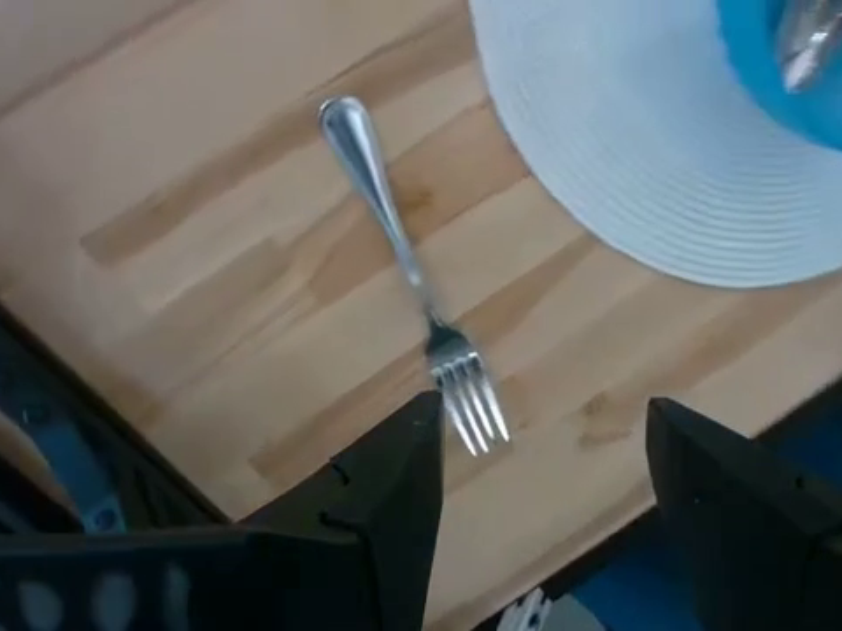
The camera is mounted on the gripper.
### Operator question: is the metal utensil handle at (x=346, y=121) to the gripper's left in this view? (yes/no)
yes

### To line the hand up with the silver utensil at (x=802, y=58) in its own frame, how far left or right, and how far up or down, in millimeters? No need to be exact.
right by 148 mm, up by 84 mm

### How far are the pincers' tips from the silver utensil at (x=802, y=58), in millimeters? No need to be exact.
around 287 mm

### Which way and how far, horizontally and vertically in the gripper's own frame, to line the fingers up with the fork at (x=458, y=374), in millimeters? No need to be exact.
left by 35 mm, down by 82 mm

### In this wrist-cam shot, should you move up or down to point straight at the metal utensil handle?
up

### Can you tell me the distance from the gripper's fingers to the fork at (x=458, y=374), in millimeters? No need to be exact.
around 214 mm

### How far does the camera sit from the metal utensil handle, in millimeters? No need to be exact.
around 267 mm

